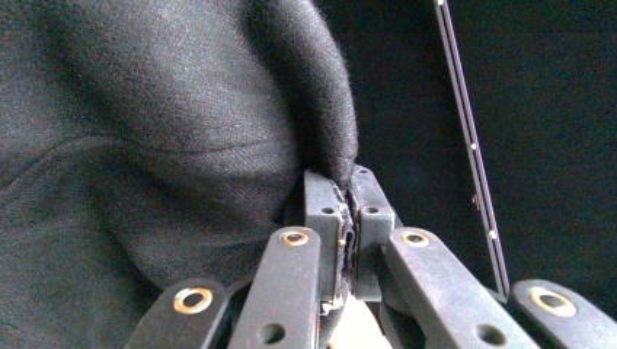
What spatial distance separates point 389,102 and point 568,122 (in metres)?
0.62

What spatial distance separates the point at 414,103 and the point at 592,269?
0.89 metres

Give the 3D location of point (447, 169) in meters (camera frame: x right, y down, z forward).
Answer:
(0.562, -0.018, 1.257)

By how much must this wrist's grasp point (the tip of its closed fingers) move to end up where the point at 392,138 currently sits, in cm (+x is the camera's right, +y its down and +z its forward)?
(34.3, -15.2, 119.5)

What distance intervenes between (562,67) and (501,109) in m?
0.22

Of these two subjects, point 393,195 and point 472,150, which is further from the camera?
point 393,195

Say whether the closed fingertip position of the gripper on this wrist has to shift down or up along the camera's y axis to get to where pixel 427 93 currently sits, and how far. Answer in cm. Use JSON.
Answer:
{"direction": "up", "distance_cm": 32.0}

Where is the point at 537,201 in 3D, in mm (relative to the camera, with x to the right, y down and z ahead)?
(856, 102, 1159)

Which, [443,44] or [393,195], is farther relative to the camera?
[393,195]

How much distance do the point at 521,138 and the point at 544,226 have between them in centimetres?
34.0

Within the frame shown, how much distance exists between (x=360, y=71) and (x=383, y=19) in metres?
0.21

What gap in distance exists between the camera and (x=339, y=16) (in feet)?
4.19

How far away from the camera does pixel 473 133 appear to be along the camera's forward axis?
1.19 m

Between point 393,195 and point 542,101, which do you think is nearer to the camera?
point 542,101

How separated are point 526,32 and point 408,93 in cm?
42.9

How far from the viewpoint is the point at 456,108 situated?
3.948ft

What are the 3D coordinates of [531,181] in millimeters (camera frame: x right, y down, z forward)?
(831, 27, 1154)

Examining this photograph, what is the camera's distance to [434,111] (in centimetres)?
123.3

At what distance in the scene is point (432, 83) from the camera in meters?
1.22

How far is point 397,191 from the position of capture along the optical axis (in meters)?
1.34

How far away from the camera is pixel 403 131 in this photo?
128.5 cm

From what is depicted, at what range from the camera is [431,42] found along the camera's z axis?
1.19 m

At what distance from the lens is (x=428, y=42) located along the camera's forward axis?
1.20 metres

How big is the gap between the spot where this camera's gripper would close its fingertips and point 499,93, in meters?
1.27
